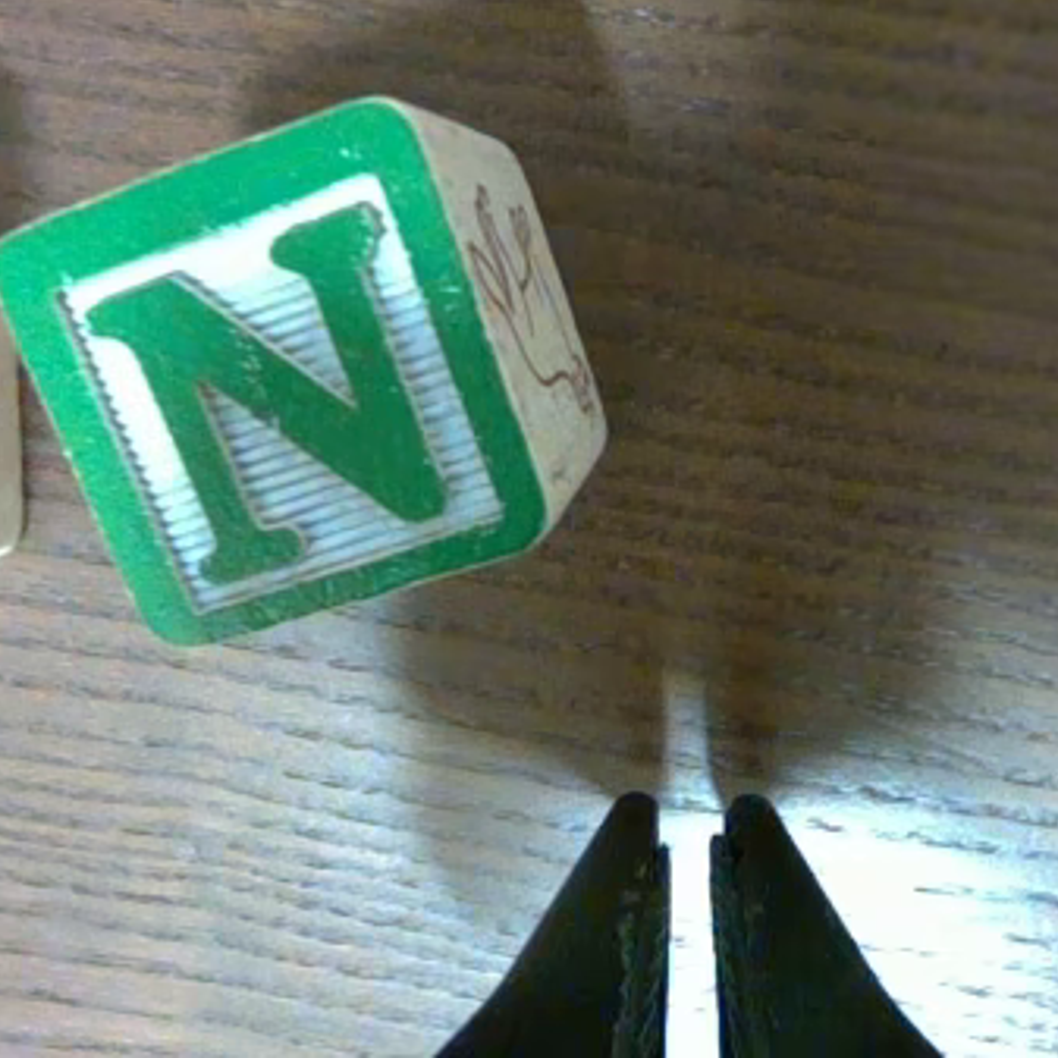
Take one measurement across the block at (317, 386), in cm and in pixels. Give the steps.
Physical size ≈ 2.9 cm
Edges: (231, 150), (392, 589)
Size in the image = √((392 - 231)² + (589 - 150)²) = 468 px
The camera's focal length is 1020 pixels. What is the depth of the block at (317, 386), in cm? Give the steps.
Depth = focal length × physical size / size in the image = 1020 × 2.9 / 468 = 6.3 cm
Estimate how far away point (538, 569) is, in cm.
9.9
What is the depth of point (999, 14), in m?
0.086
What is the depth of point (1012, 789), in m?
0.102
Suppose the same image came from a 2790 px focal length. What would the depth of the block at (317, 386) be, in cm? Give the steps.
Depth = focal length × physical size / size in the image = 2790 × 2.9 / 468 = 17.3 cm
